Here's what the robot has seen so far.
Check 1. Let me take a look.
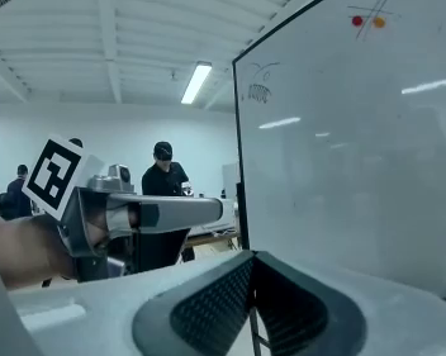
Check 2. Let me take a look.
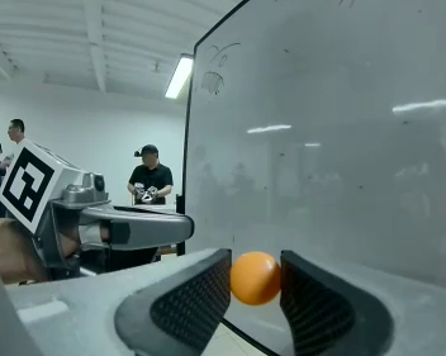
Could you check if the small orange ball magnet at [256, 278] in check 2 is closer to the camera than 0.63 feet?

yes

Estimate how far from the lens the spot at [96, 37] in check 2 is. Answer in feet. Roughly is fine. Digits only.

6

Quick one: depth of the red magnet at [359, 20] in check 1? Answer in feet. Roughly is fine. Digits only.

1

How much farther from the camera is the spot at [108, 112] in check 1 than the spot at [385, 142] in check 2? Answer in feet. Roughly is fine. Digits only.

10

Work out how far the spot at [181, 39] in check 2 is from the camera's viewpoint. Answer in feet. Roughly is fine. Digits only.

7

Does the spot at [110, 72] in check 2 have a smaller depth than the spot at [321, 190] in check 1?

no

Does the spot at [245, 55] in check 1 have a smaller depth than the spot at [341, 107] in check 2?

no

